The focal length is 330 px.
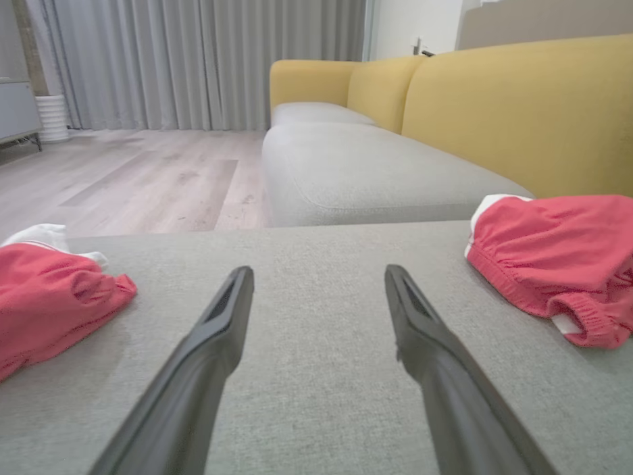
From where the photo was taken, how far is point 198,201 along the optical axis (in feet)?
5.158

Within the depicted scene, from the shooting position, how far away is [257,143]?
2830mm

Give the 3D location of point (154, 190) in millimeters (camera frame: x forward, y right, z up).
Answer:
(1673, -820, 236)

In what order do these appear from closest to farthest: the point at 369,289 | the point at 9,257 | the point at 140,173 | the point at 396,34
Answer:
the point at 9,257
the point at 369,289
the point at 140,173
the point at 396,34

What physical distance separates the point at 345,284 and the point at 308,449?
0.492ft

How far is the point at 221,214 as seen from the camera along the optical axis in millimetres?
1425

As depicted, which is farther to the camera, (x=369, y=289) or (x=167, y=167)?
(x=167, y=167)

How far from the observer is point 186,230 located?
4.192 feet

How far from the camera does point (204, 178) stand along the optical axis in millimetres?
1875

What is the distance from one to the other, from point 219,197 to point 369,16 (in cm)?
259.3

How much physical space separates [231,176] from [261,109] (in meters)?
1.805

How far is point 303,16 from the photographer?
3181mm

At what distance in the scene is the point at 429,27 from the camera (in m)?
1.968

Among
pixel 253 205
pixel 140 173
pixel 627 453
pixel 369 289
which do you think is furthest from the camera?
pixel 140 173

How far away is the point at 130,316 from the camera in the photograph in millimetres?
255

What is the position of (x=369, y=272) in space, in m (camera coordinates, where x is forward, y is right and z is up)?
(0.317, 0.051, -0.034)

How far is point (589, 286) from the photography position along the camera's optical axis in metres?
0.233

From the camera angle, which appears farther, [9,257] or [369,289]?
[369,289]

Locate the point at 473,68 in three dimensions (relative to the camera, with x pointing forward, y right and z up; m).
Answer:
(1.087, 0.513, 0.554)

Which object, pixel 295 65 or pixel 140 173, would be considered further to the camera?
pixel 295 65

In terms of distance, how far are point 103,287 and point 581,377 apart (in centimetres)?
32.8

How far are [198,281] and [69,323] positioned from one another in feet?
0.350

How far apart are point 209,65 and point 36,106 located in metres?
1.521
